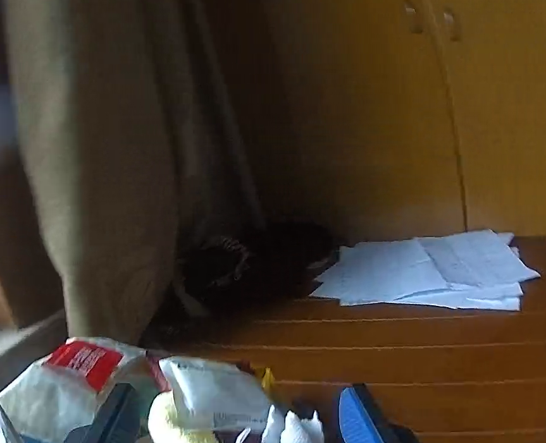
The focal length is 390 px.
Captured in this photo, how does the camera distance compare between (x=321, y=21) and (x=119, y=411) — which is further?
(x=321, y=21)

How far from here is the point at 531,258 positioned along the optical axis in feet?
1.694

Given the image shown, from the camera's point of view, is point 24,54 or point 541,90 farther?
point 541,90

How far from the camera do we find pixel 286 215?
30.99 inches

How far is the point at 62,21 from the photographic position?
34.5 centimetres

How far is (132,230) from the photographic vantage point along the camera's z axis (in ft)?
1.383

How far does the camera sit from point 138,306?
0.416 meters

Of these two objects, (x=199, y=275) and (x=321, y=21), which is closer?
(x=199, y=275)

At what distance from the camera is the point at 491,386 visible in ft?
0.903

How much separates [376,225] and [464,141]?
0.787 feet

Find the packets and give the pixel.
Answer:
(207, 393)

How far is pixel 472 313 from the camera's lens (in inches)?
15.93

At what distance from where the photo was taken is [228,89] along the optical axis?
752mm

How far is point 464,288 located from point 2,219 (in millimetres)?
565

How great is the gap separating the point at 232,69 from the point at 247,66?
32mm

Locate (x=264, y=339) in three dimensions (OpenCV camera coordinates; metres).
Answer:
(-0.010, 0.138, 0.442)

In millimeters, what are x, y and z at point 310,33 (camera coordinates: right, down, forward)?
(77, -359, 677)

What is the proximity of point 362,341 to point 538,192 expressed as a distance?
0.505 meters
